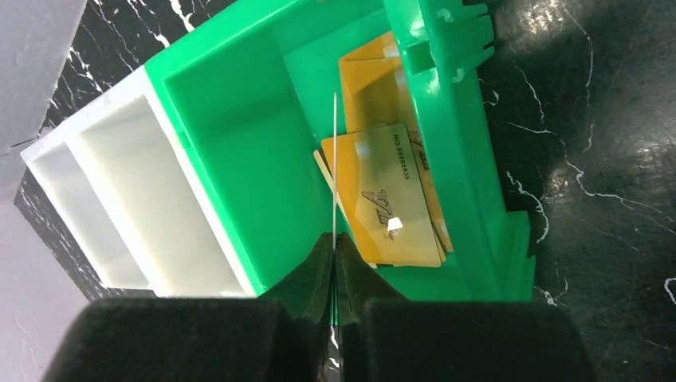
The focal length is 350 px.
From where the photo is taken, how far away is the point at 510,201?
0.17 m

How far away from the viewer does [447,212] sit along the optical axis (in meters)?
0.10

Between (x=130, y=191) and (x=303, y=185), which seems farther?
(x=130, y=191)

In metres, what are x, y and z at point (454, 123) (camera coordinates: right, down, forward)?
(0.031, -0.019, 0.091)

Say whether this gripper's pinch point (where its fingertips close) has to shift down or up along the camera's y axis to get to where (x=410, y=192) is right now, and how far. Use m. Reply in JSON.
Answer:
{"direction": "up", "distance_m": 0.020}

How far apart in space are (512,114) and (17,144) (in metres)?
0.60

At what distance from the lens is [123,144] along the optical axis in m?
0.24

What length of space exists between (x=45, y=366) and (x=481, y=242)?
0.94 metres

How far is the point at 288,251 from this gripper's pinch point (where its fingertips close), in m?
0.05

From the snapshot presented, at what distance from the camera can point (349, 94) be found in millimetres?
177

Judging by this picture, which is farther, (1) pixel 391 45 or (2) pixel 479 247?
(1) pixel 391 45

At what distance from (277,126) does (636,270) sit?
0.602 feet

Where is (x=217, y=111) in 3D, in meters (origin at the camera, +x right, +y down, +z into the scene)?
(-0.055, -0.038, 0.157)

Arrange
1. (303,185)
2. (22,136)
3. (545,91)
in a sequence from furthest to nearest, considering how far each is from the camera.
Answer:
(22,136) → (303,185) → (545,91)

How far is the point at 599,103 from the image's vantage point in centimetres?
13.4

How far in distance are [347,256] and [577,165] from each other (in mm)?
111

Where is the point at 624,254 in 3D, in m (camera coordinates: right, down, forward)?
(0.127, 0.027, 0.152)

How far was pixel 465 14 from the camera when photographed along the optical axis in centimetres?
10.6

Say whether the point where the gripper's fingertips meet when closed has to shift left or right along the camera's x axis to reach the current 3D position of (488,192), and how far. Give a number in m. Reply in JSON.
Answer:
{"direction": "right", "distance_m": 0.065}

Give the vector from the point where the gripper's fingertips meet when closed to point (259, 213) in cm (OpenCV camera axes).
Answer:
(-3.8, -0.9, 2.4)

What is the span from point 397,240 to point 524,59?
112mm

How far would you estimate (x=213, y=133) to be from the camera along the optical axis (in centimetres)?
15.6

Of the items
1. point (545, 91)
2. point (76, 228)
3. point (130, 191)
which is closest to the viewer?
point (545, 91)

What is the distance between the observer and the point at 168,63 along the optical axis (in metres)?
0.14

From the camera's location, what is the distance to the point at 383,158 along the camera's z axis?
0.18m

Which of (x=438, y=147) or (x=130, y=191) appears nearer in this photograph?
(x=438, y=147)

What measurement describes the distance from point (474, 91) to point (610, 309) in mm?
126
